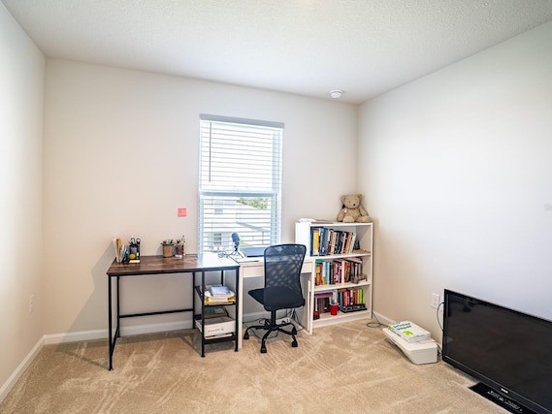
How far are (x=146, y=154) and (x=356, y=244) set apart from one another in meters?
2.70

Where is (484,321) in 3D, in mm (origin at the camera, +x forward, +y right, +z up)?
(2235, 1570, -862)

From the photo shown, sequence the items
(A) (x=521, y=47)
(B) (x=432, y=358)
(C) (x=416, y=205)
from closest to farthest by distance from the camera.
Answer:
1. (A) (x=521, y=47)
2. (B) (x=432, y=358)
3. (C) (x=416, y=205)

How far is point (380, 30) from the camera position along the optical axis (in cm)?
219

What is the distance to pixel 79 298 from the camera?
9.14ft

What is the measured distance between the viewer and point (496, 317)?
85.0 inches

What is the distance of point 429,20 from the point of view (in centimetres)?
207

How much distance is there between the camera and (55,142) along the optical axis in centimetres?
269

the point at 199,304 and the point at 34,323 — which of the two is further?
the point at 199,304

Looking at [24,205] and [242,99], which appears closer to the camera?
[24,205]

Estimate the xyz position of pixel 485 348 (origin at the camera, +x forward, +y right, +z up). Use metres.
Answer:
(2.23, 1.57, -1.06)

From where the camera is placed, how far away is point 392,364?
2561mm

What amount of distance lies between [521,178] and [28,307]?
13.2 ft

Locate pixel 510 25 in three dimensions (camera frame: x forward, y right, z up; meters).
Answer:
(2.11, 1.67, 1.29)

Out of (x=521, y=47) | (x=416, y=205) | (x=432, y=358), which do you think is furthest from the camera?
(x=416, y=205)

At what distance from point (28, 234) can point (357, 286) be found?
335 cm

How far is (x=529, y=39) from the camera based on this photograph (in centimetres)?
217

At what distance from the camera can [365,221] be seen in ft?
12.0

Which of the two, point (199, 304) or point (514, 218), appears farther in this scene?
point (199, 304)

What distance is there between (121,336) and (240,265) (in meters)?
1.44

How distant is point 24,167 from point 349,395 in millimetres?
3067

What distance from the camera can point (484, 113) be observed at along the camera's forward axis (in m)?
2.46

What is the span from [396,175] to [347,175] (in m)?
0.70
